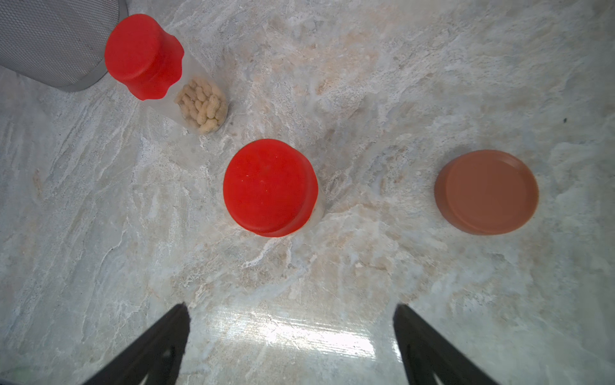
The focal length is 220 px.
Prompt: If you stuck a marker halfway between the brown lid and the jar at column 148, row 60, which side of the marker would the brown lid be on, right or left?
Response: Right.

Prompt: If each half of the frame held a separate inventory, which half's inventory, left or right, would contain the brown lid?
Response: Right.

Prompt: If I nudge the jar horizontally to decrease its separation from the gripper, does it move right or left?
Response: Right.

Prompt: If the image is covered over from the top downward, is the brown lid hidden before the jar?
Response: No.

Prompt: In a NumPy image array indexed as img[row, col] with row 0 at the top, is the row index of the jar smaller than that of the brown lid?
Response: Yes.

